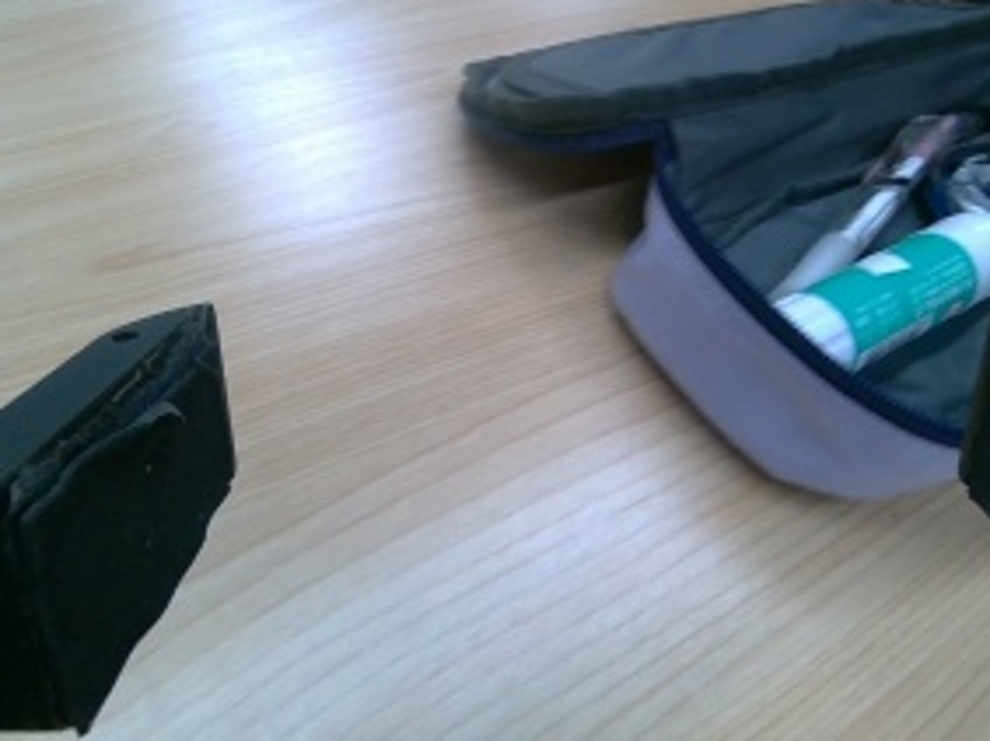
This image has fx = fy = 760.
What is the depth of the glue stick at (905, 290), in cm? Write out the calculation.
Real size ≈ 2.4 cm
Edge pixels: (885, 248), (925, 329)
Size in the image = sqrt((925 - 885)^2 + (329 - 248)^2) = 90 px
Depth = focal length * real size / size in the image = 760 * 2.4 / 90 = 20.3 cm
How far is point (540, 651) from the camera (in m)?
0.160
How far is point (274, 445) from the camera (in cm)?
18.6
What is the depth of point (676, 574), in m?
0.174
